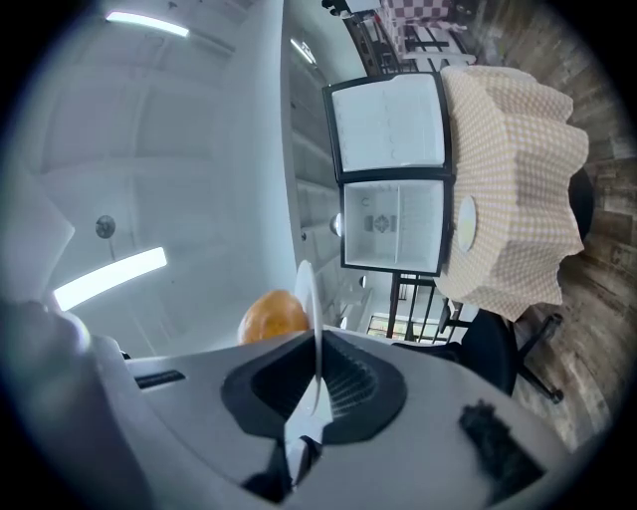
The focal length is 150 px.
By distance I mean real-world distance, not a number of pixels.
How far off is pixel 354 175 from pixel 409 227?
1.381 ft

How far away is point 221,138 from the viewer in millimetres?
1903

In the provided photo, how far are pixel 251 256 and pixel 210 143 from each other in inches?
85.84

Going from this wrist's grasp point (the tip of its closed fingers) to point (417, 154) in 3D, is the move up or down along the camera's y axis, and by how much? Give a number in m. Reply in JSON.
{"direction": "up", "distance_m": 0.407}

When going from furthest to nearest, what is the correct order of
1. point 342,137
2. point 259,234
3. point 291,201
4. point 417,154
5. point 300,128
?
point 300,128
point 259,234
point 291,201
point 342,137
point 417,154

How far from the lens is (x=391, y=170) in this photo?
0.486 m

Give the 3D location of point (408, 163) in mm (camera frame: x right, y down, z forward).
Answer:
(316, -328, 447)

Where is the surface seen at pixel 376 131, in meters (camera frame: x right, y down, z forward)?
(0.207, -0.451, 0.443)

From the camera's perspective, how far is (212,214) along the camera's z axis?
2257 millimetres

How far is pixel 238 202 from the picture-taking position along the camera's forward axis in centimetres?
212.8

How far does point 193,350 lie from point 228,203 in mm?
2317

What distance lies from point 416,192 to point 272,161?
170.3cm

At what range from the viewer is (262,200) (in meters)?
1.909

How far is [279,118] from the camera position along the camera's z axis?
143.5 centimetres

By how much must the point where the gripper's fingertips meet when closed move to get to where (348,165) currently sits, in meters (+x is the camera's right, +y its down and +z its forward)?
(0.121, -0.410, 0.439)

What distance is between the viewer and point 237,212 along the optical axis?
7.198 ft

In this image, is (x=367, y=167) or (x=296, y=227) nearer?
(x=367, y=167)

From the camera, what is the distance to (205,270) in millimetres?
2187

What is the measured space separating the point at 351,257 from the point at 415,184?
452mm

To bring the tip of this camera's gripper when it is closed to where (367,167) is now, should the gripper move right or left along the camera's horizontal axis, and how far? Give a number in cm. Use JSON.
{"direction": "right", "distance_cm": 19.0}

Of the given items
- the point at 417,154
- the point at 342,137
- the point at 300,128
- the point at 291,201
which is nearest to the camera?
the point at 417,154

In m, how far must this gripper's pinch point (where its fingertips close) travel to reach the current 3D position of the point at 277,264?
2.100

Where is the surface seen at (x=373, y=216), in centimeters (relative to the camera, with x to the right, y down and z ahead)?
(29.8, -21.5, 80.1)

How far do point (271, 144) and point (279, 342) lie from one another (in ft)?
7.114

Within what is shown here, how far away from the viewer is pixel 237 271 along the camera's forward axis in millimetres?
2588

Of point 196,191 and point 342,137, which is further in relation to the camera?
point 196,191
